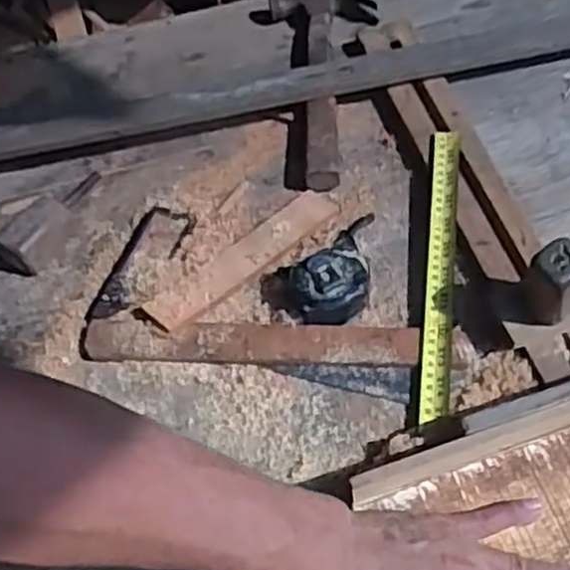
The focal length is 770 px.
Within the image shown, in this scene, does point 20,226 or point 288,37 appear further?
point 288,37

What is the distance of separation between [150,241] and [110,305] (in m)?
0.071

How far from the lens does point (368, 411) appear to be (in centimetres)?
57.6

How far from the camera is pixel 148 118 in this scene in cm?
76.6

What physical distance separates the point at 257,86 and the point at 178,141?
0.093m

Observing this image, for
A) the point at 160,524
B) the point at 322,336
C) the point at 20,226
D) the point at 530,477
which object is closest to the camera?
the point at 160,524

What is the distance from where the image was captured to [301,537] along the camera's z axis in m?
0.397

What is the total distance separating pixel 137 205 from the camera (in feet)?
2.450

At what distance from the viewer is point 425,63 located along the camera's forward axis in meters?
0.774

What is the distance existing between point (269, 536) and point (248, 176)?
42.4 centimetres

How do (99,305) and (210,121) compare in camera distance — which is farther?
(210,121)

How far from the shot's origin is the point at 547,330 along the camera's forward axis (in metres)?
0.567

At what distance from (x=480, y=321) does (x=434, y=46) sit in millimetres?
323

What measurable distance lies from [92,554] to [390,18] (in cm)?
65.8

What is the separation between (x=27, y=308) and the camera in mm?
692

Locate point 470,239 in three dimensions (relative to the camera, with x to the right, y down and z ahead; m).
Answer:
(0.158, -0.039, 0.645)

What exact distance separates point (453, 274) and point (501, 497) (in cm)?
21.0

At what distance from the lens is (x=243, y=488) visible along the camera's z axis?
38.5cm

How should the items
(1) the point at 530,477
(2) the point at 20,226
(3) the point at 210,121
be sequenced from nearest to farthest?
1. (1) the point at 530,477
2. (2) the point at 20,226
3. (3) the point at 210,121

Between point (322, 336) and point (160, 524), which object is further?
point (322, 336)

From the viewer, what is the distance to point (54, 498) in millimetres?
326

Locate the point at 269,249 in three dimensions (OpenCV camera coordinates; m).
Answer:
(-0.011, -0.029, 0.675)

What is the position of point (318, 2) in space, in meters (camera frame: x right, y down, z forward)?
(0.041, -0.297, 0.869)
